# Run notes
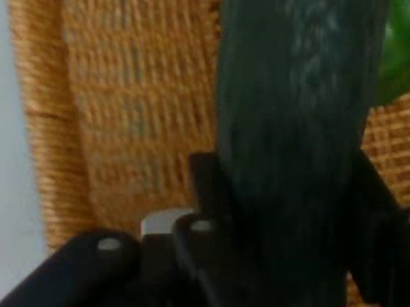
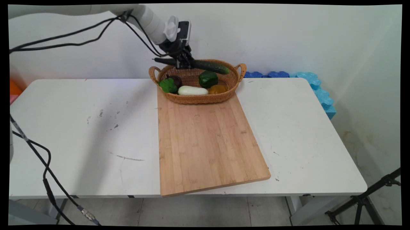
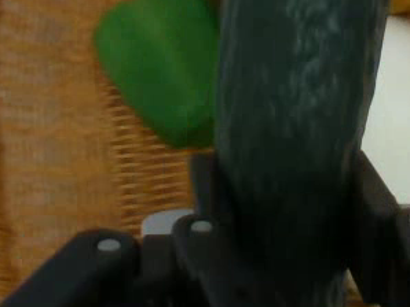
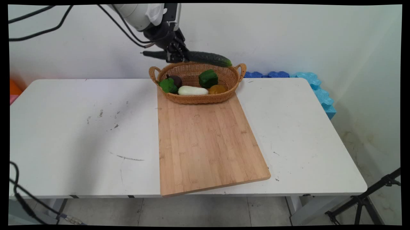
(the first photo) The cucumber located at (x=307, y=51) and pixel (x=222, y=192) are 3 centimeters apart.
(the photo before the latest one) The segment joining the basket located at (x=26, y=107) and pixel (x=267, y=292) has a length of 34 centimeters.
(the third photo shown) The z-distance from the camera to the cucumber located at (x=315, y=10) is 15 centimeters.
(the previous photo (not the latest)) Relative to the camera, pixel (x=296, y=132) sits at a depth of 16 centimeters.
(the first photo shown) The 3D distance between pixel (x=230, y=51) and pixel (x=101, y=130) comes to 15 centimeters.
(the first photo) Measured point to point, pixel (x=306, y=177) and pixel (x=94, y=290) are 5 centimeters apart.
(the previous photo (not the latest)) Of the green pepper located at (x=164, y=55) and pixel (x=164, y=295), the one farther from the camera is the green pepper located at (x=164, y=55).
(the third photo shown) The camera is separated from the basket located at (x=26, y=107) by 44 centimeters.
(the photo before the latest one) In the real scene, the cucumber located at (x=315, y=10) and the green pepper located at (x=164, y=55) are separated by 23 centimeters, point to point.
